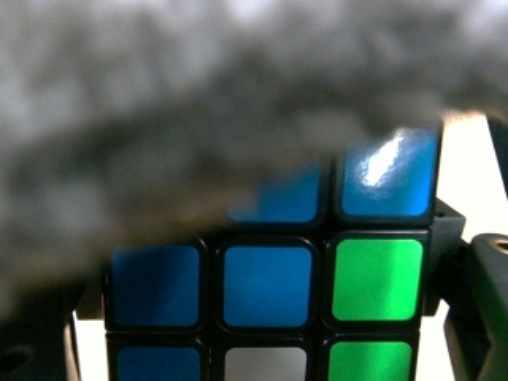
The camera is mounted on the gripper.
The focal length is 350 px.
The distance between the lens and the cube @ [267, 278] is 6.8 centimetres.
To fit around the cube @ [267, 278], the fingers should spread 1.7 centimetres.
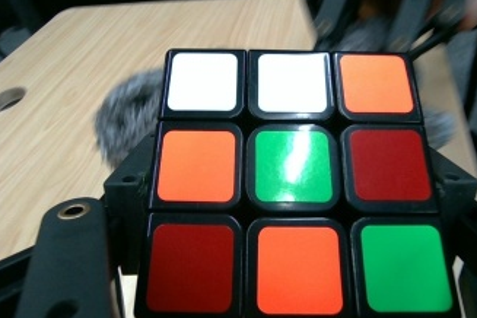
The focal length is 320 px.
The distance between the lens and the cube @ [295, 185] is 7.2 centimetres.
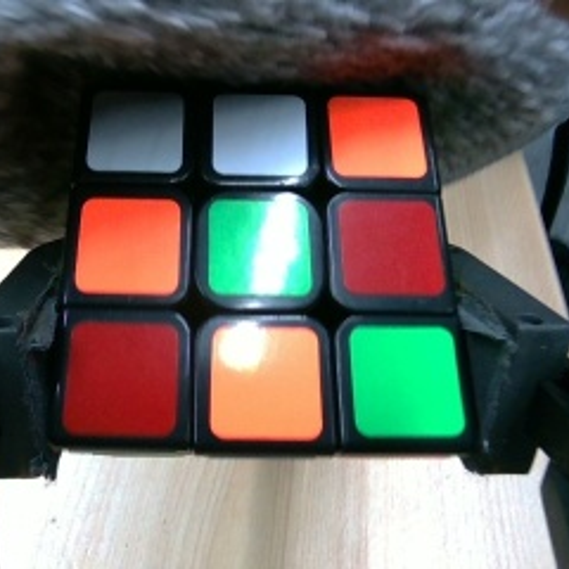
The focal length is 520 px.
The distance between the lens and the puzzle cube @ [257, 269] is 8.3 centimetres.
